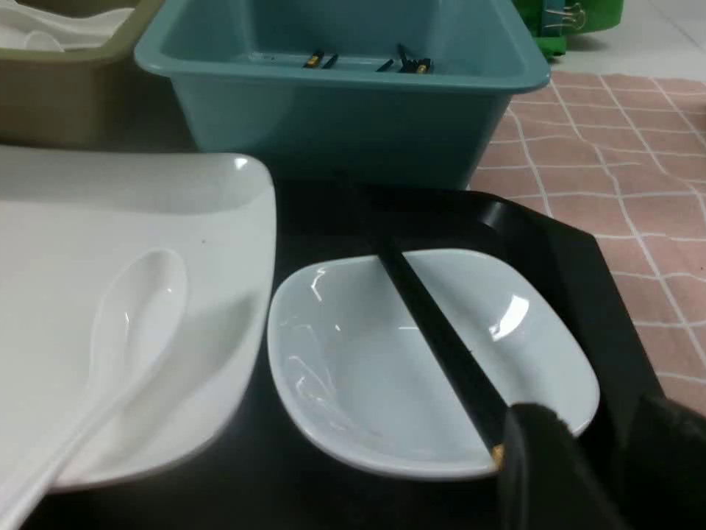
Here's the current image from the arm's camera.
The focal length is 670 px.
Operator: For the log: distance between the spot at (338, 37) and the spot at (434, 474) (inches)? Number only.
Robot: 18.0
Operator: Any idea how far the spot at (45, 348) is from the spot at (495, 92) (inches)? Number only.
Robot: 10.0
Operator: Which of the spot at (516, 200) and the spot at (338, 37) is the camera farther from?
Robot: spot at (338, 37)
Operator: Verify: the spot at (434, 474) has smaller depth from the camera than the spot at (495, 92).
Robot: yes
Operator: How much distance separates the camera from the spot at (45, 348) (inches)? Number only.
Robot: 12.3
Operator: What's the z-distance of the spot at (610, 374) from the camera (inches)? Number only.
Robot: 11.4
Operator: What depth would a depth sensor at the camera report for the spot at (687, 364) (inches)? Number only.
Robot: 12.8
